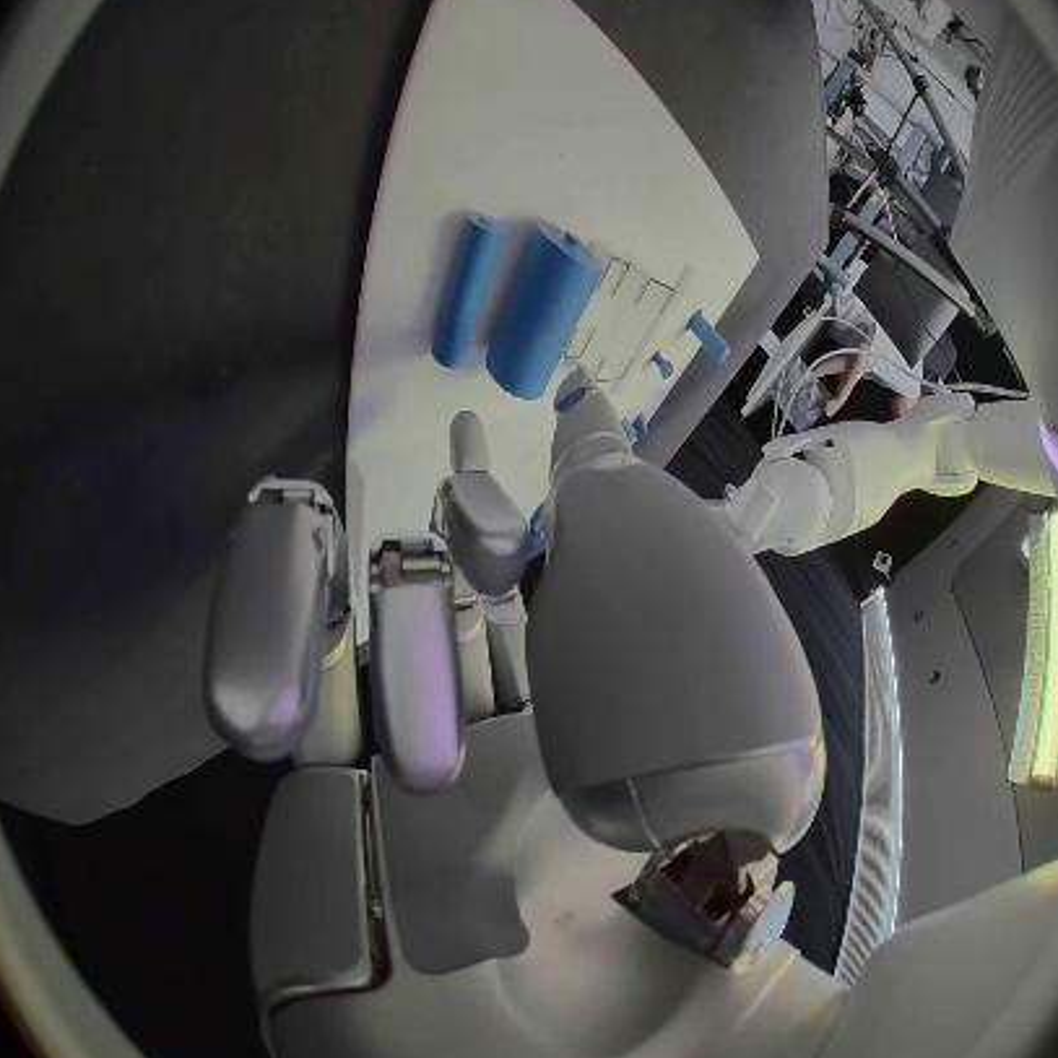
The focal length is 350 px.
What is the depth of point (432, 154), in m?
0.085
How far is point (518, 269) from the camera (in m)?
0.140
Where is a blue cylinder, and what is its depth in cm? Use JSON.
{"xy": [557, 279], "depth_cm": 12.8}
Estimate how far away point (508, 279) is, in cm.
14.3
